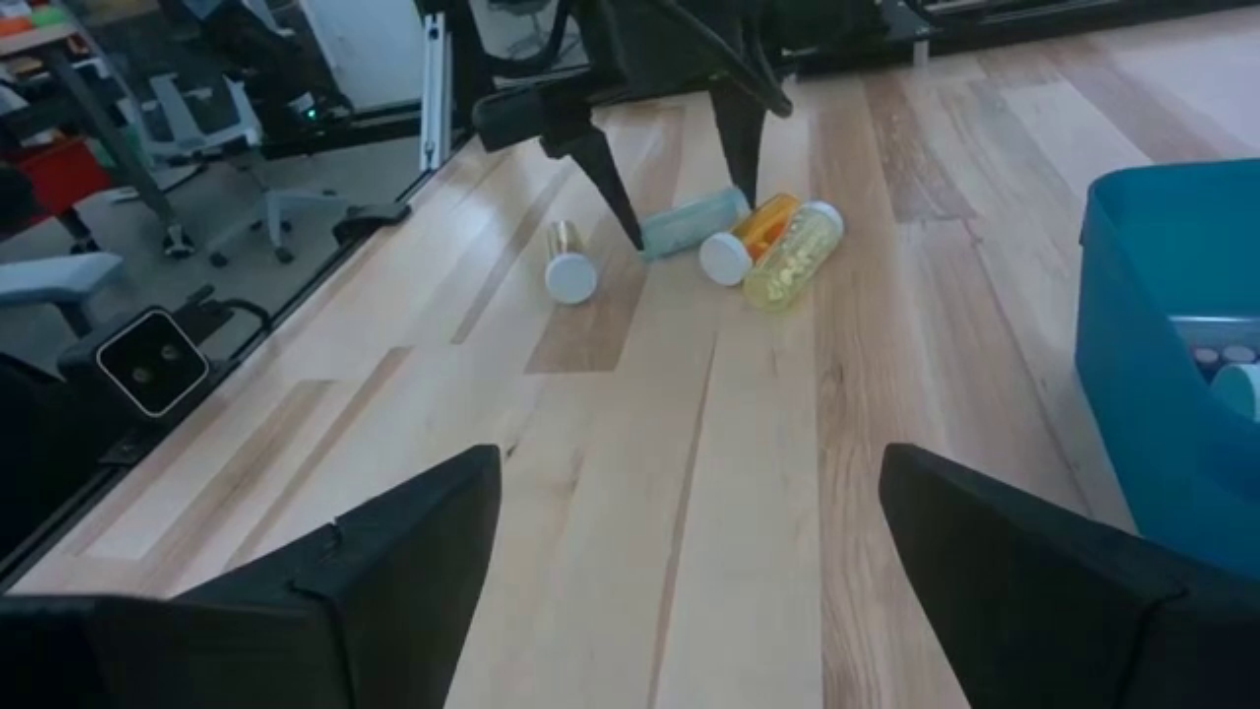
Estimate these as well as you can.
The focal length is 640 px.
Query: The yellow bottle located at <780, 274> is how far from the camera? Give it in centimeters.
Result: Approx. 30.7 centimeters.
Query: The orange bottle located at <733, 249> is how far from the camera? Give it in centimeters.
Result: Approx. 31.0 centimeters.
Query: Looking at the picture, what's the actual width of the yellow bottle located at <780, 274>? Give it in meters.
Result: Approx. 0.024 meters.
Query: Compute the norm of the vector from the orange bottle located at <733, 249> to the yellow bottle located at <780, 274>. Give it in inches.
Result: Approx. 1.0 inches.
